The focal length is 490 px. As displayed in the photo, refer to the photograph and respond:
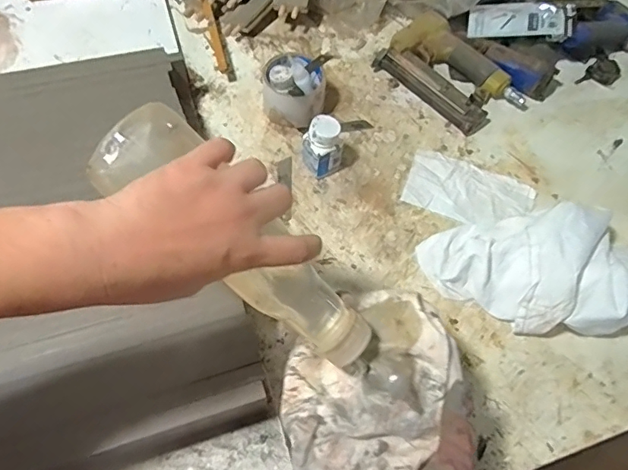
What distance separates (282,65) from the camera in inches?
25.71

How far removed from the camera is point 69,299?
0.244 meters

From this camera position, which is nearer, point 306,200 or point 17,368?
point 17,368

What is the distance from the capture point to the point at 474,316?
0.548 meters

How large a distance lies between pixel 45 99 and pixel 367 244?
0.408 meters

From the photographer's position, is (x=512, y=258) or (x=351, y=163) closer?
(x=512, y=258)

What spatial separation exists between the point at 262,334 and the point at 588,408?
1.119 feet

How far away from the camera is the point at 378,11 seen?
0.770m

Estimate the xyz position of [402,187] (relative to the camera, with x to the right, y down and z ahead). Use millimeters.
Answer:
(113, -61, 633)

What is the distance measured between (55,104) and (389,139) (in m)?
0.416

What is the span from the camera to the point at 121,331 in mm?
433

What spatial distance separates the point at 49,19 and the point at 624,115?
865 mm

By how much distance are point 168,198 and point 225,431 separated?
0.272 m

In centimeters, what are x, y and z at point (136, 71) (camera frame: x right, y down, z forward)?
(-21.3, -19.6, 59.1)

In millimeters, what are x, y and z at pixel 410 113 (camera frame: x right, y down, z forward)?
(138, -174, 708)

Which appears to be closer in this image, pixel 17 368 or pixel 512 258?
pixel 17 368

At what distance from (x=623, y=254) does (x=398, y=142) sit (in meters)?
0.304

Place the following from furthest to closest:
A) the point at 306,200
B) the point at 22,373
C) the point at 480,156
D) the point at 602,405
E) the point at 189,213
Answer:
the point at 480,156, the point at 306,200, the point at 602,405, the point at 22,373, the point at 189,213

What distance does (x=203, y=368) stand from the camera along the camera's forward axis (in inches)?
16.46

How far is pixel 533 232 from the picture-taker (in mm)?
531

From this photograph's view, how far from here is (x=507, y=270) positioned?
534 mm

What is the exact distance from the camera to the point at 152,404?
403 millimetres

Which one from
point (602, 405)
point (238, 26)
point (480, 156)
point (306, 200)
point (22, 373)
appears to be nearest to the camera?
point (22, 373)
